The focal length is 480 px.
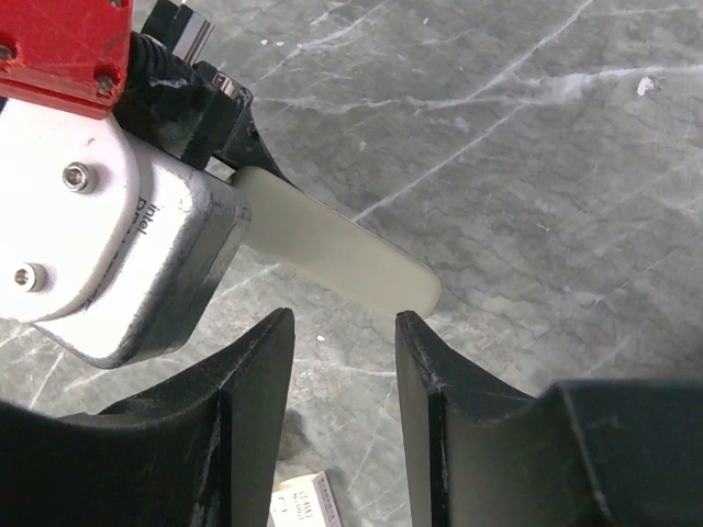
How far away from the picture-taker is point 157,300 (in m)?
0.09

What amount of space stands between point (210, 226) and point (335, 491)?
209 millimetres

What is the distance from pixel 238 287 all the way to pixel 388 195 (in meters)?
0.10

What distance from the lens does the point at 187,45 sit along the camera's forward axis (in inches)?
5.37

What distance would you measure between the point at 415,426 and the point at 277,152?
0.22 meters

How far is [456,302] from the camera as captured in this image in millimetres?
242

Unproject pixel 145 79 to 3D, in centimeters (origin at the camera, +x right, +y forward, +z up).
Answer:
(-3.6, 8.4, 3.2)

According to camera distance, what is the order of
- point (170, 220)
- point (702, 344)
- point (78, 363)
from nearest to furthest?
1. point (170, 220)
2. point (702, 344)
3. point (78, 363)

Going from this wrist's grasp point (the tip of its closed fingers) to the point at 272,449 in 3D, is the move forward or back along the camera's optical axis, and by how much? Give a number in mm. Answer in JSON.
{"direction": "back", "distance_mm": 32}

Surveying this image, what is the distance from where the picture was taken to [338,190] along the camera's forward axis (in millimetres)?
266

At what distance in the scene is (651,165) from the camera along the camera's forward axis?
218 mm

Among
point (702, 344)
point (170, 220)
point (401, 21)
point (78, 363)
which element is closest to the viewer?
point (170, 220)

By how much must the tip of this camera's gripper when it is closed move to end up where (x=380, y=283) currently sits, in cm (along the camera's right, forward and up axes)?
(1.5, 5.4, 0.9)

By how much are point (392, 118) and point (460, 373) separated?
0.20 metres

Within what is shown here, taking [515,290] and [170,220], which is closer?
[170,220]

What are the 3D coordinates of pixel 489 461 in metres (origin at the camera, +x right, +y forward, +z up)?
(0.014, 0.049, -0.021)

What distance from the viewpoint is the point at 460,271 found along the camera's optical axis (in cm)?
24.2

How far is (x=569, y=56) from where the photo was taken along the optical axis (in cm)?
23.2

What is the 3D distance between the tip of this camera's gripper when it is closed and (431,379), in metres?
0.07

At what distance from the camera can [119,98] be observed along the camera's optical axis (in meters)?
0.09

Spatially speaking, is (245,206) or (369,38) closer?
(245,206)

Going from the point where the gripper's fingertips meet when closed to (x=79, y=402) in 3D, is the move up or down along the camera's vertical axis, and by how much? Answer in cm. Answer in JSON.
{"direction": "down", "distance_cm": 7.3}

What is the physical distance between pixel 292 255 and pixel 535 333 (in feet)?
0.41

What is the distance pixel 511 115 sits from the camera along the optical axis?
0.785 feet

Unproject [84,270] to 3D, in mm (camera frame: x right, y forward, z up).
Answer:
(-47, 85, -1)

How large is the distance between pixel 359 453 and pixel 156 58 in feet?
0.72

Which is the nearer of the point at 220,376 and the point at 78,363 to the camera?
the point at 220,376
